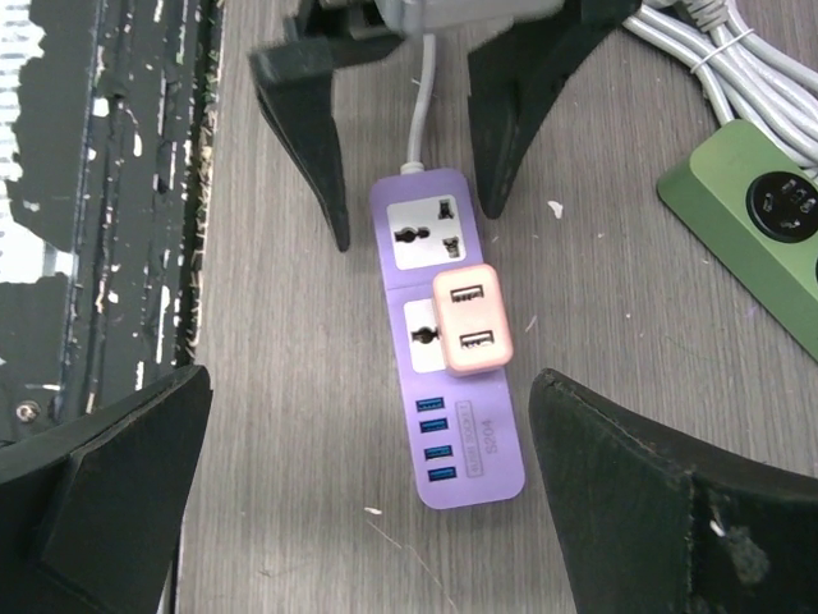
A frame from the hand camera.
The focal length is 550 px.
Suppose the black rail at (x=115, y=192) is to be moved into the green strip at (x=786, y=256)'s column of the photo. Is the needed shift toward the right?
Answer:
yes
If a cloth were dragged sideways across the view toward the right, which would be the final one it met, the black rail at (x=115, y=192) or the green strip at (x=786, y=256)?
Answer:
the green strip
